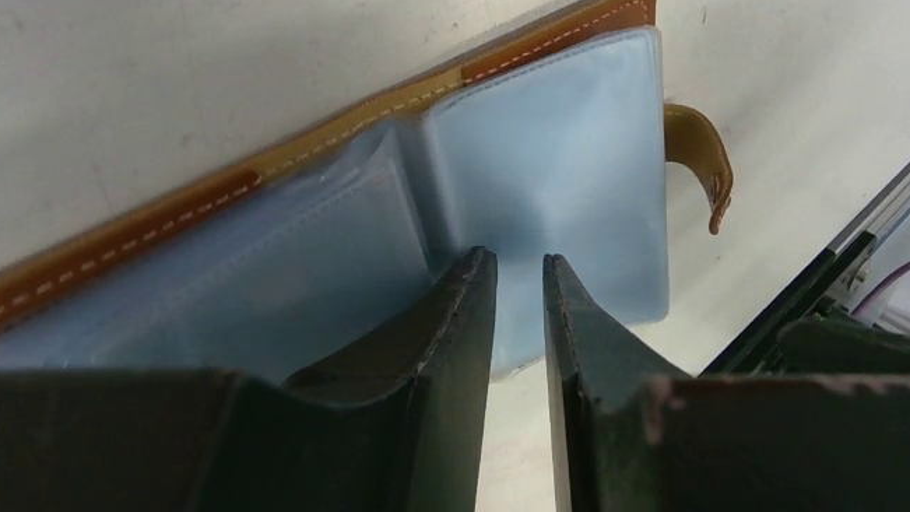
**distance gripper fingertips→the brown leather wallet at (37, 281)?
A) 1.8 inches
B) 0.9 inches
C) 3.6 inches**
C

